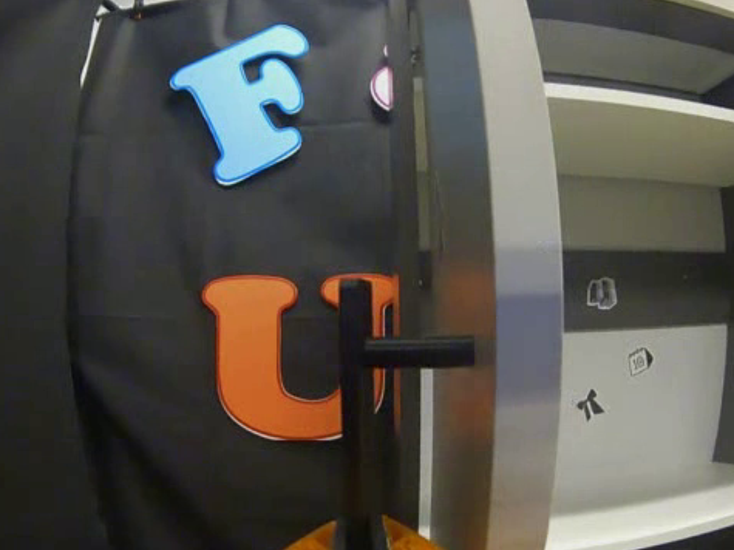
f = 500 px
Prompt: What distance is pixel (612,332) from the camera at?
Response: 0.548 m

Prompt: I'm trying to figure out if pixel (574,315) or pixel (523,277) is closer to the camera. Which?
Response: pixel (523,277)

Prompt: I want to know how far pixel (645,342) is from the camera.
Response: 0.547 m

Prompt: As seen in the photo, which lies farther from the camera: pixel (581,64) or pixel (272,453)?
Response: pixel (272,453)

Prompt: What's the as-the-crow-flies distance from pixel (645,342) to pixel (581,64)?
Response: 0.396 m

